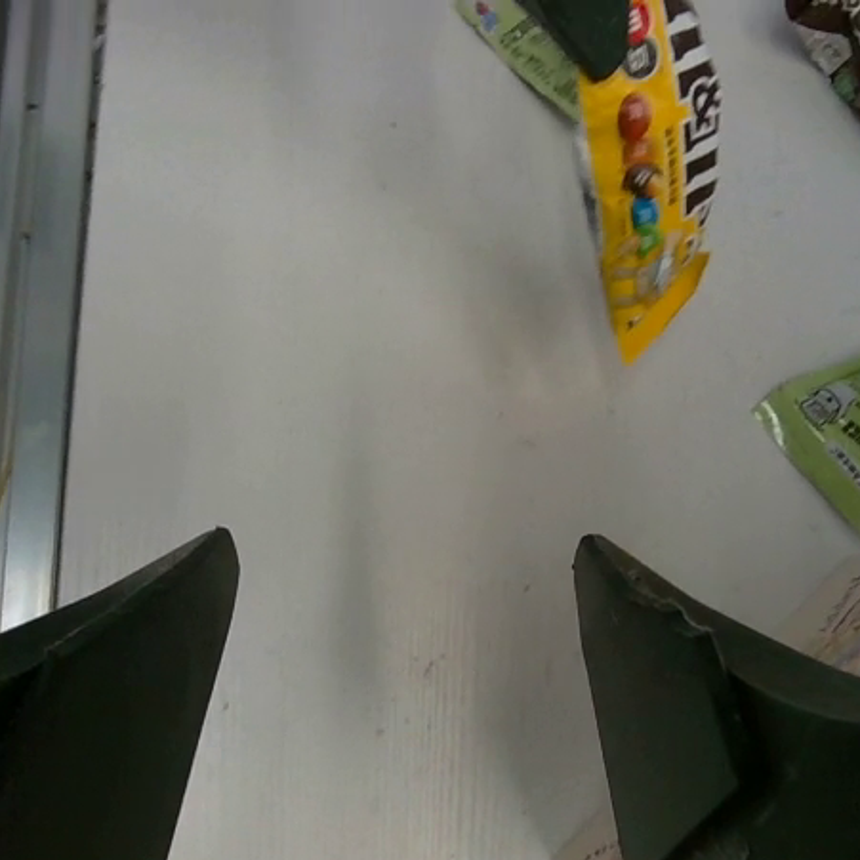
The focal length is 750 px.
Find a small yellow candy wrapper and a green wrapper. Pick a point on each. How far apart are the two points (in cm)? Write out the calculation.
Small yellow candy wrapper: at (649, 142), depth: about 24.8 cm
Green wrapper: at (857, 424), depth: about 35.9 cm
Difference in the image plane: about 15.9 cm
Depth difference = 35.9 - 24.8 = 11.1 cm
Total distance = sqrt(difference in the image plane^2 + depth difference^2) = sqrt(15.9^2 + 11.1^2) = 19.4 cm
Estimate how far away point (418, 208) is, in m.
0.363
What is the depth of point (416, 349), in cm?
35.1
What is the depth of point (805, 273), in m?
0.392
